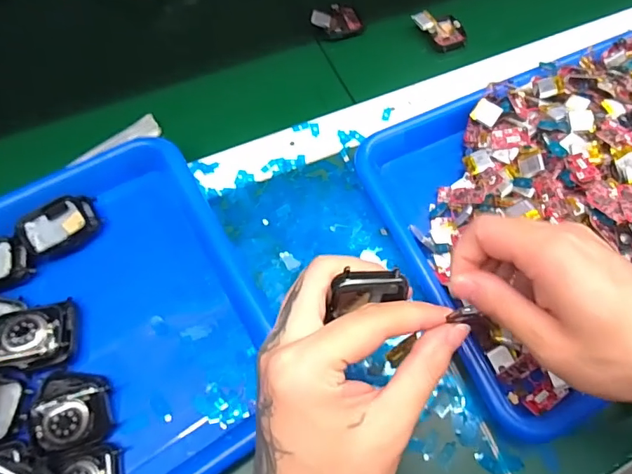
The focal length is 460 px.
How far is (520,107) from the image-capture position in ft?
1.151

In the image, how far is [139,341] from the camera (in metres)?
0.357

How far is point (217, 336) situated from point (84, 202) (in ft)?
0.496

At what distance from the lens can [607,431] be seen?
1.008 feet

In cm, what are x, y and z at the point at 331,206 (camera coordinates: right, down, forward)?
(1.5, -2.6, 37.9)

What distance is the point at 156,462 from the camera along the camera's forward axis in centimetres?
32.4

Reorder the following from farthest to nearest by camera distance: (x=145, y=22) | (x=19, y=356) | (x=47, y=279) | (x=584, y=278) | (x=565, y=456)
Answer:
1. (x=145, y=22)
2. (x=47, y=279)
3. (x=19, y=356)
4. (x=565, y=456)
5. (x=584, y=278)

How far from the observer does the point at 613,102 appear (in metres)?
0.351

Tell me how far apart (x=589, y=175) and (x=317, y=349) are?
0.768ft

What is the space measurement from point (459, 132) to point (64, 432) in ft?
1.140

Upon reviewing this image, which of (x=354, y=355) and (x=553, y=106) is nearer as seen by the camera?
(x=354, y=355)

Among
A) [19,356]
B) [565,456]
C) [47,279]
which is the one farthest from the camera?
[47,279]

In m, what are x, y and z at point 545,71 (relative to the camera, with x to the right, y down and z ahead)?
(0.204, -0.147, 0.373)

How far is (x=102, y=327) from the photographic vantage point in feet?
1.189

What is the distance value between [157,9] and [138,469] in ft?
3.270

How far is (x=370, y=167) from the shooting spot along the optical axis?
366 millimetres

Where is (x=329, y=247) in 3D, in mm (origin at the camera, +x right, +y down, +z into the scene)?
(13, 6, 366)

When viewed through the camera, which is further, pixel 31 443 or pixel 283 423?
pixel 31 443

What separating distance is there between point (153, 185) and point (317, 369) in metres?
0.250

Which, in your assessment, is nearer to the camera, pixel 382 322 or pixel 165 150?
pixel 382 322

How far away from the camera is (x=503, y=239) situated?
0.220 meters

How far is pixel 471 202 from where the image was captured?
13.37 inches

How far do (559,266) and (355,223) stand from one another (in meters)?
0.190
